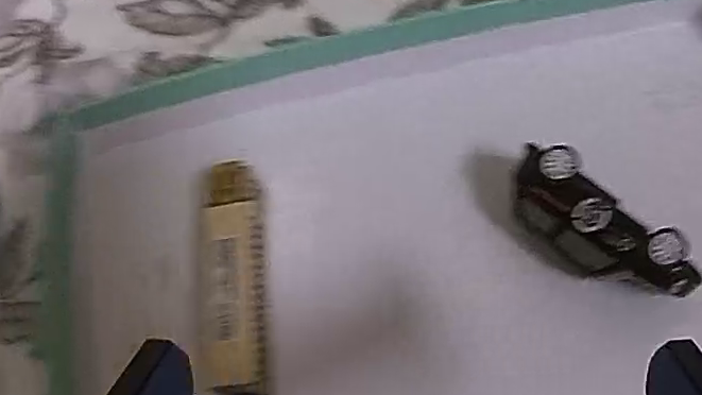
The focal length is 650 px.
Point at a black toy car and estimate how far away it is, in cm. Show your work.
Pixel: (604, 229)
Endpoints: (518, 165), (682, 295)
Apparent span = sqrt((682 - 518)^2 + (295 - 165)^2) = 209 px
True span: about 6.7 cm
Distance = focal length * true span / apparent span = 650 * 6.7 / 209 = 20.8 cm
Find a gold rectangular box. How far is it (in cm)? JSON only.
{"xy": [238, 282], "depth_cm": 20.2}
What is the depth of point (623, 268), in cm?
19.2
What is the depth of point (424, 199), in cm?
23.6
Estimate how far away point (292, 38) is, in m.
0.278
